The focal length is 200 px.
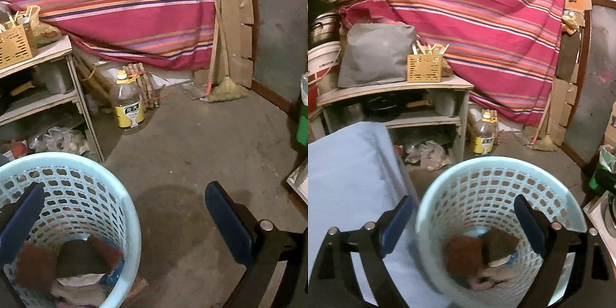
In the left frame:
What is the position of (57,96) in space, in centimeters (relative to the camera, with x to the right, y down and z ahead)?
(-38.5, -22.9, 70.1)

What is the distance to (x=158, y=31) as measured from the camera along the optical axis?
0.991 meters

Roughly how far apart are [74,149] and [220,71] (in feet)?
3.705

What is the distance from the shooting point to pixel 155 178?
87.5 centimetres

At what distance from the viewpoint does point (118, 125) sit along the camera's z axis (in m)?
1.061

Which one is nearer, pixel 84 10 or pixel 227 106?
pixel 84 10

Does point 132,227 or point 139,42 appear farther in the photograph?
point 139,42

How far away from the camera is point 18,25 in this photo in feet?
1.524

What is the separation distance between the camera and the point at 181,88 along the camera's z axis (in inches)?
56.09

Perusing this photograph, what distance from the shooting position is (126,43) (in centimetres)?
96.0

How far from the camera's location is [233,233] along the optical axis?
8.5 centimetres

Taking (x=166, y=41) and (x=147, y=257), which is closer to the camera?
(x=147, y=257)

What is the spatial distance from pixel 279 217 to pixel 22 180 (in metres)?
0.888

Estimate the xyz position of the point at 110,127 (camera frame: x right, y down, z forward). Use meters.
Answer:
(-0.253, -0.154, 1.130)

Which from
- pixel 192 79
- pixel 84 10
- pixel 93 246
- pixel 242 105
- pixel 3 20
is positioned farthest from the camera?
pixel 192 79

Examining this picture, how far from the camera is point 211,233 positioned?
0.687 meters

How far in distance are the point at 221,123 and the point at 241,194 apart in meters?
0.478

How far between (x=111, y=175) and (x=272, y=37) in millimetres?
1361

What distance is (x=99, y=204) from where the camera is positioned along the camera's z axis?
288mm

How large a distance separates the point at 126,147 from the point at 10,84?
2.139 ft

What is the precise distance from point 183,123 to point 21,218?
43.71 inches

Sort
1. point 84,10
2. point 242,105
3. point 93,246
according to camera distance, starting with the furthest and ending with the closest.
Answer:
point 242,105, point 84,10, point 93,246

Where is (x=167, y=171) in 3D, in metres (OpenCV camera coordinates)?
(0.063, 0.083, 0.898)
